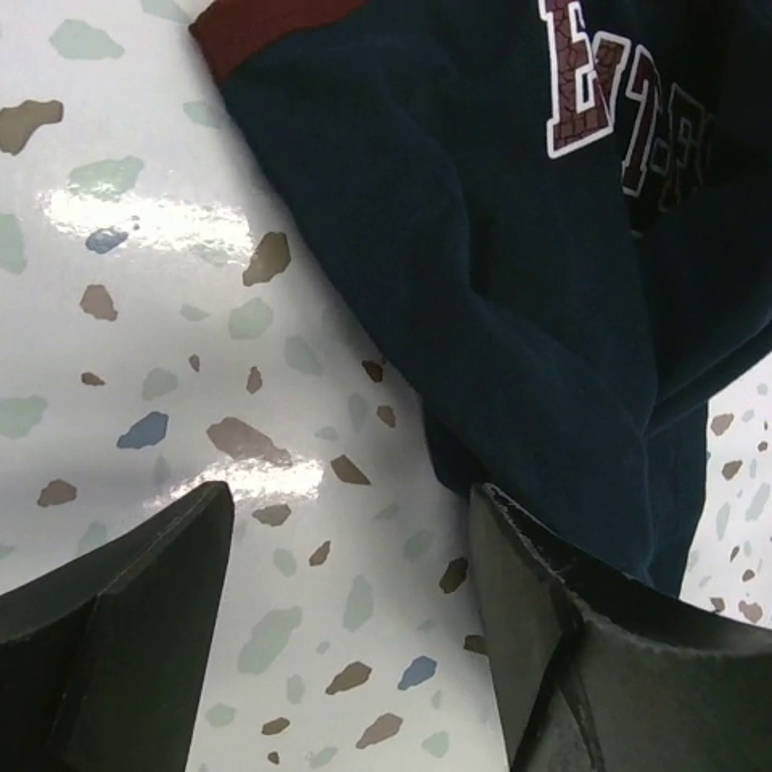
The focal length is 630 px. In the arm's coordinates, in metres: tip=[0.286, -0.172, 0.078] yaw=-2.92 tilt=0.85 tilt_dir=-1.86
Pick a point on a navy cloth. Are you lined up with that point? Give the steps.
Navy cloth: at (571, 280)
Going straight down, the gripper lands at: (256, 442)
Offset right in the picture ≈ 0.103 m
Offset up in the picture ≈ 0.054 m
Picture right, in the arm's axes = (cos(yaw), sin(yaw)) = (cos(-2.92), sin(-2.92)) = (-0.976, -0.220)
Picture up, in the arm's axes = (-sin(yaw), cos(yaw)) = (0.220, -0.976)
Move = offset right * picture right + offset up * picture up = 0.103 * (-0.976, -0.220) + 0.054 * (0.220, -0.976) = (-0.089, -0.075) m
Goal = tip + move = (0.286, -0.172) + (-0.089, -0.075) = (0.197, -0.247) m
Length of the move = sqrt((-0.089)^2 + (-0.075)^2) = 0.116 m
Lined up (within 0.02 m)? 0.116 >= 0.02, so no
